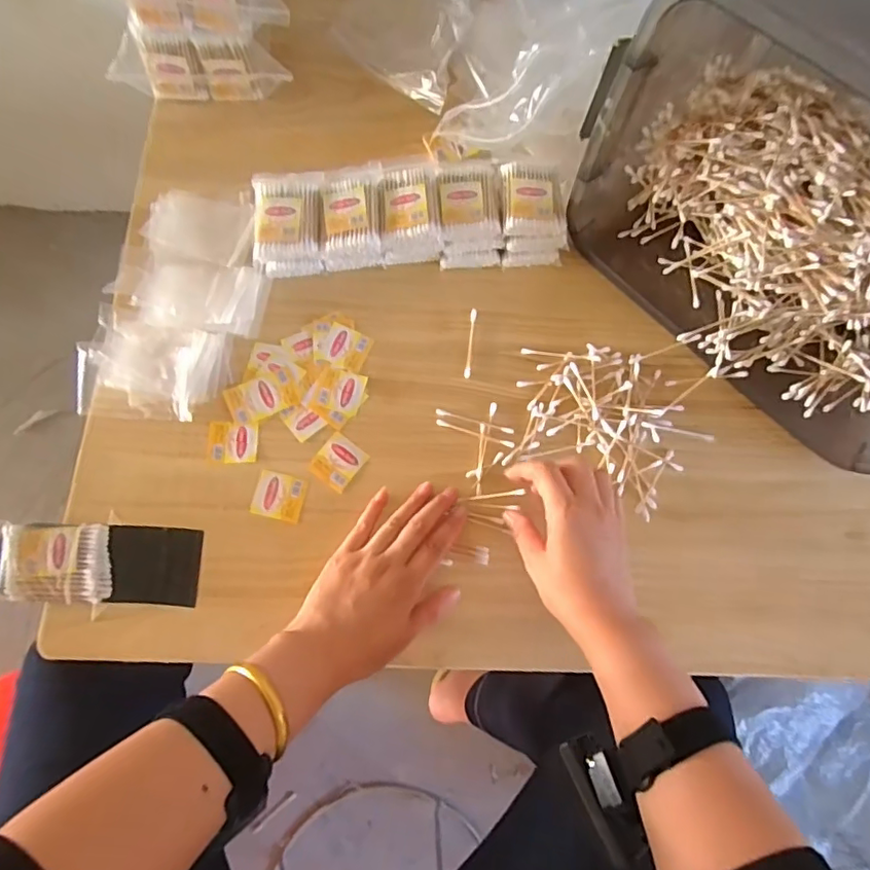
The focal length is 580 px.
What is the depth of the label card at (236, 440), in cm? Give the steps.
Opposite edges: (207, 442), (259, 442)
Physical size ≈ 4.6 cm
Size in pixels = 259 - 207 = 52 px
Distance from the camera = focal length * physical size / size in pixels = 580 * 4.6 / 52 = 51.3 cm
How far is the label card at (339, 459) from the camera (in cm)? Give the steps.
Opposite edges: (353, 442), (322, 481)
Physical size ≈ 4.4 cm
Size in pixels = sqrt((353 - 322)^2 + (481 - 442)^2) = 50 px
Distance from the camera = focal length * physical size / size in pixels = 580 * 4.4 / 50 = 51.0 cm
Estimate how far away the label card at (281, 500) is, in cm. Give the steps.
Opposite edges: (254, 490), (303, 503)
Physical size ≈ 4.5 cm
Size in pixels = sqrt((303 - 254)^2 + (503 - 490)^2) = 51 px
Distance from the camera = focal length * physical size / size in pixels = 580 * 4.5 / 51 = 51.2 cm
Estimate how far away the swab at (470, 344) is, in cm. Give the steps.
Opposite edges: (474, 308), (466, 379)
Physical size ≈ 6.9 cm
Size in pixels = sqrt((474 - 466)^2 + (379 - 308)^2) = 71 px
Distance from the camera = focal length * physical size / size in pixels = 580 * 6.9 / 71 = 56.4 cm
